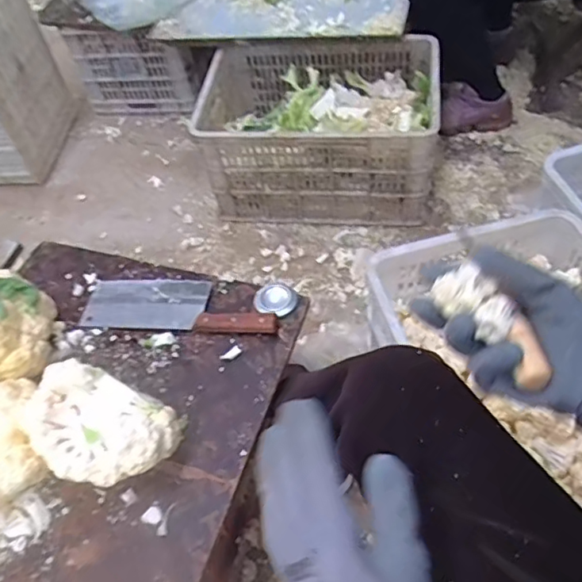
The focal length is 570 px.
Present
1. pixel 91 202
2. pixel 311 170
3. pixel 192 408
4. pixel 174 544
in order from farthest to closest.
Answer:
pixel 91 202 > pixel 311 170 > pixel 192 408 > pixel 174 544

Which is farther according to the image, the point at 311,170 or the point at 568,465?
the point at 311,170

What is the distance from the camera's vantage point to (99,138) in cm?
176.3

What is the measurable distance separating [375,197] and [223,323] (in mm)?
630

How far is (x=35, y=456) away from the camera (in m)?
0.676

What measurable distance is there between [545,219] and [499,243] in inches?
4.50

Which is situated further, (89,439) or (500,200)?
(500,200)

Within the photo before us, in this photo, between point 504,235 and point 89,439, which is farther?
point 504,235

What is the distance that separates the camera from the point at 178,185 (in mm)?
1553

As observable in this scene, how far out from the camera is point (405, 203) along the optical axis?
4.373 feet

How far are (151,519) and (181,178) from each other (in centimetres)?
107.6

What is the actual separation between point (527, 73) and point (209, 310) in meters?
1.490

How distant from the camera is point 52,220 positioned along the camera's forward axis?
1539 mm

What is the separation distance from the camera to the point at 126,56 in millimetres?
1655

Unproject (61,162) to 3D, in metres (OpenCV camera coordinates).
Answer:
(-0.696, -0.388, 1.717)

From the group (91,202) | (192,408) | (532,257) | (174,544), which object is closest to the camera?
(174,544)

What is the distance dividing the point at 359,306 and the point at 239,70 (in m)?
0.729

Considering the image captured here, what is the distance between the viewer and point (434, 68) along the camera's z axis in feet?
4.435

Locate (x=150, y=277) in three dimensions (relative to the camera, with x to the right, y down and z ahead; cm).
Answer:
(-23.4, -2.2, 94.2)

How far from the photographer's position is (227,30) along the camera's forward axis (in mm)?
1408

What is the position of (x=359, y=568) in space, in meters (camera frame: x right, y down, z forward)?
(0.040, 0.161, 0.328)

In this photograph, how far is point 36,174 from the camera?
1.601 metres

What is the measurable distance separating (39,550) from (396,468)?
52.5 cm
